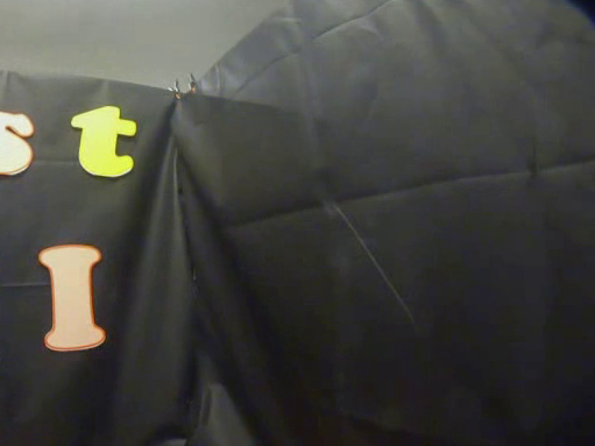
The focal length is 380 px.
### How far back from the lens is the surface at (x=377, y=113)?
52.6 cm.

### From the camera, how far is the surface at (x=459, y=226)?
42.9 cm.

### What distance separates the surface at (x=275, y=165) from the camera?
69.3 cm.

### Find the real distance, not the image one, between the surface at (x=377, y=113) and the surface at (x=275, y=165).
24.3 cm.

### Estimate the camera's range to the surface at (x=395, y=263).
49.1 cm.

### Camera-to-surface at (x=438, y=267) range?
44.5 cm.

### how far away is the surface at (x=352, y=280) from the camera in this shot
54.0 cm.

